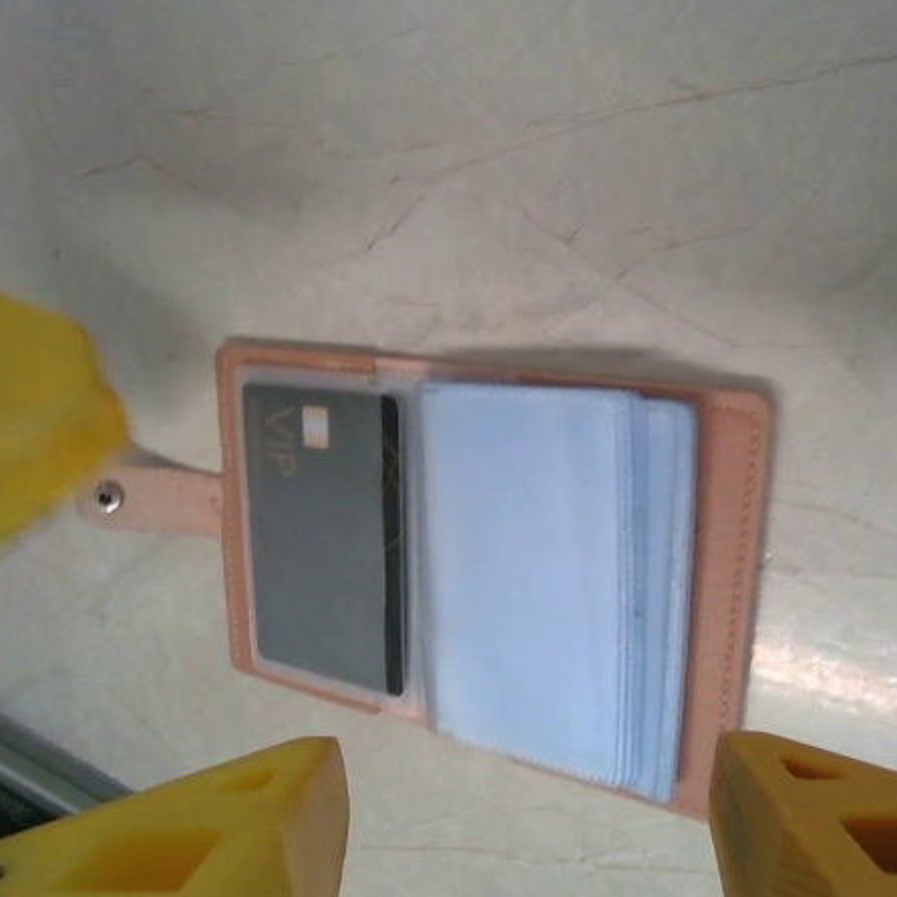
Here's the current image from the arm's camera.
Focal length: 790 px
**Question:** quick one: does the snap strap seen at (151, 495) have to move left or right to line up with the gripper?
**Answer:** Right

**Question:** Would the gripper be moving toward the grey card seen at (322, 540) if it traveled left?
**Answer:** Yep

